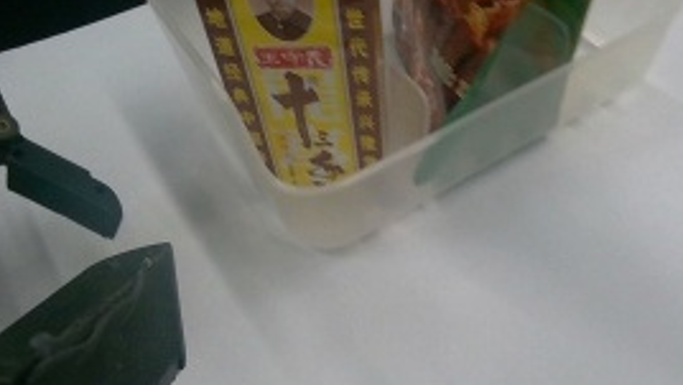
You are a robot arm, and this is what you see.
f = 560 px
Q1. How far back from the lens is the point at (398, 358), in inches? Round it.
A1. Roughly 8 inches.

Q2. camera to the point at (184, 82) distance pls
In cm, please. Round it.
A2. 34 centimetres.

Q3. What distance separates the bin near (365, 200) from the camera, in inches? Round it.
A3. 9 inches, roughly.

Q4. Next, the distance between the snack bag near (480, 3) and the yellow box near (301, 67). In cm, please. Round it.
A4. Close to 7 centimetres.

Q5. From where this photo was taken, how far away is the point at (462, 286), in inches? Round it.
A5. Depth: 9 inches.

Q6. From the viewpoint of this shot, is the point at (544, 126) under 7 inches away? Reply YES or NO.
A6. NO

